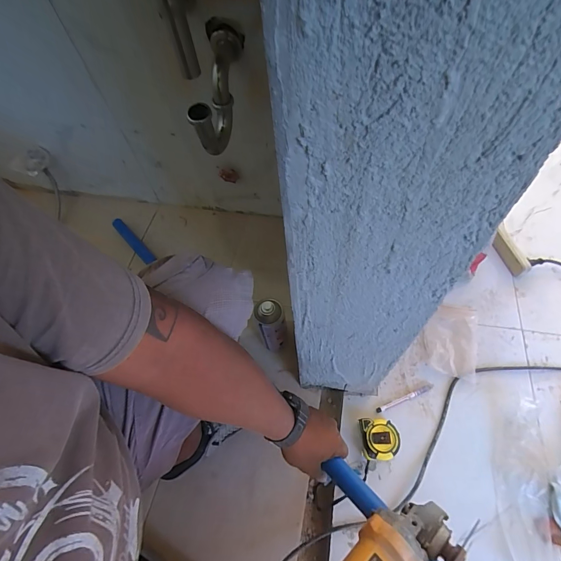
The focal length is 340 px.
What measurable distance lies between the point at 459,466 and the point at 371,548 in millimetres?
365

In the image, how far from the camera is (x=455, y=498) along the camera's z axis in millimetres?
616

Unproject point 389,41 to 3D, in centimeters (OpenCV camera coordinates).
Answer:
(4.8, -10.5, 14.9)

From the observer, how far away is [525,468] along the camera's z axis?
611 millimetres

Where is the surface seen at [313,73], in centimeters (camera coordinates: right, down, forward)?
(1.6, -10.2, 16.7)

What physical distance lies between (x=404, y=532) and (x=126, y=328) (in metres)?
0.369

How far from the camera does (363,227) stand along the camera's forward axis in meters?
0.262

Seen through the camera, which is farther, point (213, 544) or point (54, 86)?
point (54, 86)

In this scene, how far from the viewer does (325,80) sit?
16.9 centimetres

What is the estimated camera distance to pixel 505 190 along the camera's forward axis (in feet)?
0.684

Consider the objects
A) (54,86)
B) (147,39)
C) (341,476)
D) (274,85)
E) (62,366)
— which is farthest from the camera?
(54,86)

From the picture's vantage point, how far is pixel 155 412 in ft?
1.346

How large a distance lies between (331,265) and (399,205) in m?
0.100

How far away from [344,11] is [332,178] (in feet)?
0.307

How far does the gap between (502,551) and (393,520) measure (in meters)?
0.359

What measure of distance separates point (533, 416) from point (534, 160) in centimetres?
63.9

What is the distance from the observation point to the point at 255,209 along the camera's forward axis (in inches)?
40.03

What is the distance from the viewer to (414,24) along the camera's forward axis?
0.467 ft

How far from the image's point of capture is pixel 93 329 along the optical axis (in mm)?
249

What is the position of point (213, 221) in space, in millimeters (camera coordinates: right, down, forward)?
(-213, -186, 1073)

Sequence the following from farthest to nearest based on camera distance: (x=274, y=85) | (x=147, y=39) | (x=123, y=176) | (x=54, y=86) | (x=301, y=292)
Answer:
1. (x=123, y=176)
2. (x=54, y=86)
3. (x=147, y=39)
4. (x=301, y=292)
5. (x=274, y=85)

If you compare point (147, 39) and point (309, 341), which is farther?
point (147, 39)

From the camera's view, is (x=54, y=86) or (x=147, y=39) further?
(x=54, y=86)
